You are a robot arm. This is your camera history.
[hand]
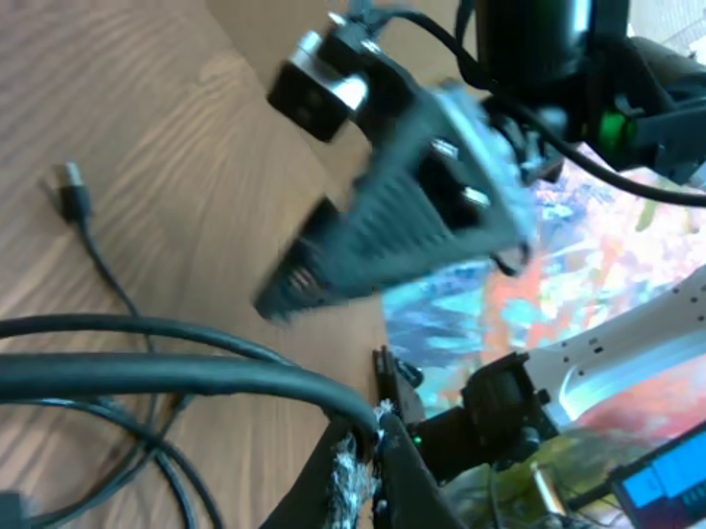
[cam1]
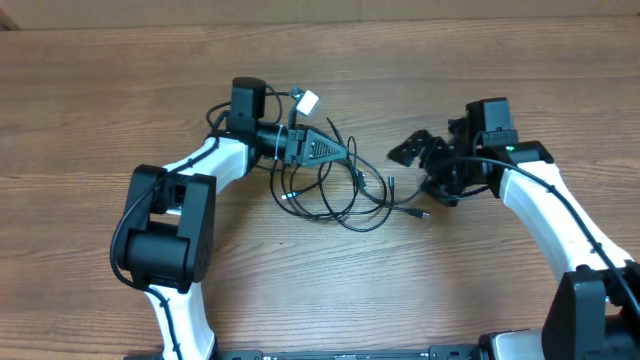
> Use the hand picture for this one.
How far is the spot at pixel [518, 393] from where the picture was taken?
around 0.438 m
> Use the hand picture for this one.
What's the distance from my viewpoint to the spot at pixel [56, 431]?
around 0.210 m
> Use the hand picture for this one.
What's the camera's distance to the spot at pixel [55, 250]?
around 0.257 m
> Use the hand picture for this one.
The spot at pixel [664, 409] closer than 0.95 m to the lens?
nope
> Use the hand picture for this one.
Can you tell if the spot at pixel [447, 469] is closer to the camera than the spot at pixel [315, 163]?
yep
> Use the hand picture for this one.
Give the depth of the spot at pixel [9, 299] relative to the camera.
around 0.222 m
